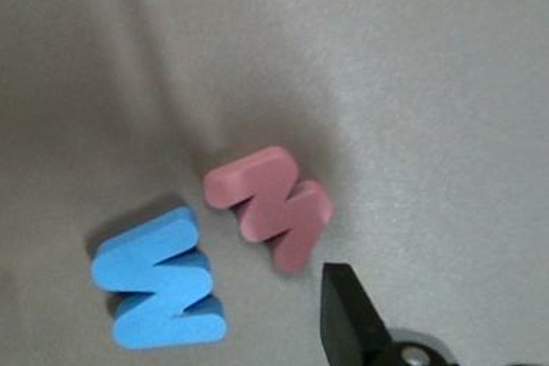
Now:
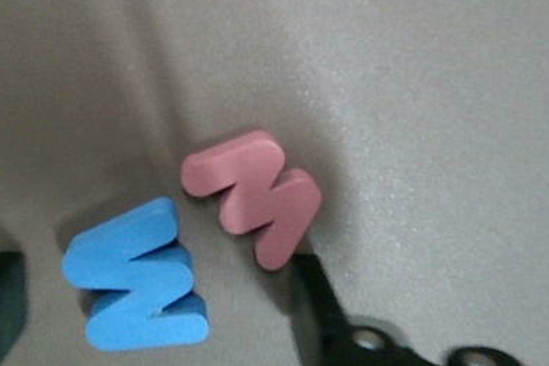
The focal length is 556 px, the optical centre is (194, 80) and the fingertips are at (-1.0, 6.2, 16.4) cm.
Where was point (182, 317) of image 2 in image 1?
[201, 317]
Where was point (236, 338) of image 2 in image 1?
[251, 336]
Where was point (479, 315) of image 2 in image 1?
[476, 316]
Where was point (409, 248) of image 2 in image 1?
[411, 253]
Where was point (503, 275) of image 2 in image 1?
[499, 278]
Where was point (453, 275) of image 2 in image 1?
[453, 278]
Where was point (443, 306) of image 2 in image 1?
[443, 308]
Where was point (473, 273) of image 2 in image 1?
[471, 277]
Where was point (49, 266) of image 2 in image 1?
[75, 270]
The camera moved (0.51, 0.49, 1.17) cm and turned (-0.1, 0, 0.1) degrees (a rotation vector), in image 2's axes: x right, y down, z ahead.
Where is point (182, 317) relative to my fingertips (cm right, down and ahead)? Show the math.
In image 1: (201, 317)
Lens distortion: small
Without the rotation = (201, 317) rotated by (0.1, 0, -0.1) degrees = (201, 316)
Shift in x = 201 - 182 = 19 px
Pixels from centre = 201 - 194 = 7 px
Depth = (focal length * move right - pixels from centre * move ahead) / shift = (556 * 0.51 - 7 * 1.17) / 19 = (283.56 - 8.19) / 19 = 275.37 / 19 = 14.5 cm
Right of the camera = (x - centre x) * depth / focal length = (182 - 194) * 14.5 / 556 = -0.3 cm
Down from the camera = (y - centre y) * depth / focal length = (317 - 80) * 14.5 / 556 = 6.2 cm
From the fingertips = (right, down, depth) - fingertips = (-0.3, 6.2, 14.5) - (-1.0, 6.2, 16.4) = (0.7, 0.0, -1.9) cm
Would closing now pinch that exact spot? yes
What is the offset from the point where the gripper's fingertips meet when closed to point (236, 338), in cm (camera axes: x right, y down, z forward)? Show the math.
In image 1: (251, 336)
Lens distortion: small
Without the rotation = (251, 336) rotated by (0.1, 0, -0.1) degrees = (251, 335)
Shift in x = 251 - 236 = 15 px
Pixels from centre = 251 - 194 = 57 px
Depth = (focal length * move right - pixels from centre * move ahead) / shift = (556 * 0.51 - 57 * 1.17) / 15 = (283.56 - 66.69) / 15 = 216.87 / 15 = 14.5 cm
Right of the camera = (x - centre x) * depth / focal length = (236 - 194) * 14.5 / 556 = 1.1 cm
Down from the camera = (y - centre y) * depth / focal length = (338 - 80) * 14.5 / 556 = 6.7 cm
From the fingertips = (right, down, depth) - fingertips = (1.1, 6.7, 14.5) - (-1.0, 6.2, 16.4) = (2.1, 0.5, -1.9) cm
Would closing now pinch that exact spot? maybe
